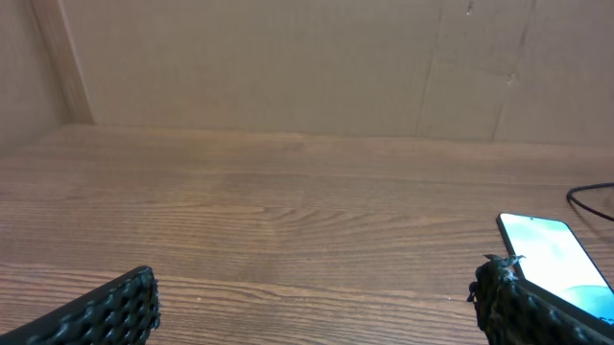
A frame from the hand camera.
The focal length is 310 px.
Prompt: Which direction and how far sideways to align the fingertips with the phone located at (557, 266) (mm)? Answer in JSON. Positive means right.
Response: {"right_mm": 254}

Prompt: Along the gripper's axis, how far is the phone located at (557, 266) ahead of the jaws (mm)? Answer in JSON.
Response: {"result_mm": 169}

